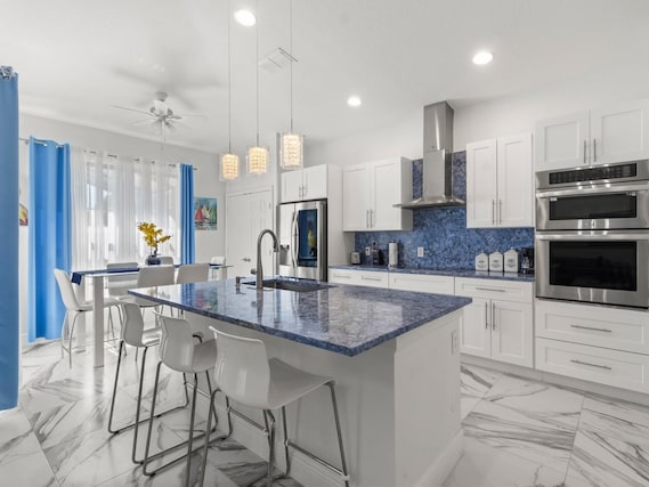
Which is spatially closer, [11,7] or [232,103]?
[11,7]

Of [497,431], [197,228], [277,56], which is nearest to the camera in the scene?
[497,431]

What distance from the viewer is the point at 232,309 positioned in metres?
1.65

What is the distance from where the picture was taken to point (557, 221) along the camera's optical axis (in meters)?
2.83

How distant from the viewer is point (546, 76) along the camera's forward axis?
3.17 m

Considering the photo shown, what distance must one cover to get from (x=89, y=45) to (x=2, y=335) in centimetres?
220

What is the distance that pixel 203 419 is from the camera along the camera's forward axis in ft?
7.70

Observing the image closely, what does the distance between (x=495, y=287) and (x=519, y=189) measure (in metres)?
0.94

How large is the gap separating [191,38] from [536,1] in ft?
7.76

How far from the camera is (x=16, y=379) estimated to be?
2465 mm

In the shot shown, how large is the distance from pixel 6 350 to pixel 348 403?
2.41 meters

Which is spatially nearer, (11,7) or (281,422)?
(281,422)

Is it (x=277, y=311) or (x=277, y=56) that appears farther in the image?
(x=277, y=56)

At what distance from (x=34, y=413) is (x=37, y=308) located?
2145mm

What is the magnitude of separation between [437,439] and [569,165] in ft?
7.88

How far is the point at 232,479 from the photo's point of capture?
1775 mm

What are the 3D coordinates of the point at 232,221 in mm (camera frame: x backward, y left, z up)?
(-6012, 1593, 374)

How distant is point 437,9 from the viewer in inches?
88.5

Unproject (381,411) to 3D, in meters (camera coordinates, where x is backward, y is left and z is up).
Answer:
(-1.45, -0.24, -0.70)

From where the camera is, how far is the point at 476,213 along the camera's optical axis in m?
3.50

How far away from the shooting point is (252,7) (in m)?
2.24

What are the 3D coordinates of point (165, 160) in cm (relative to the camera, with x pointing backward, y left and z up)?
(-539, 245, 129)

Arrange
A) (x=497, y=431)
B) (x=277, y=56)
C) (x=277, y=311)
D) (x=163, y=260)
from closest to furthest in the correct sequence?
(x=277, y=311) → (x=497, y=431) → (x=277, y=56) → (x=163, y=260)
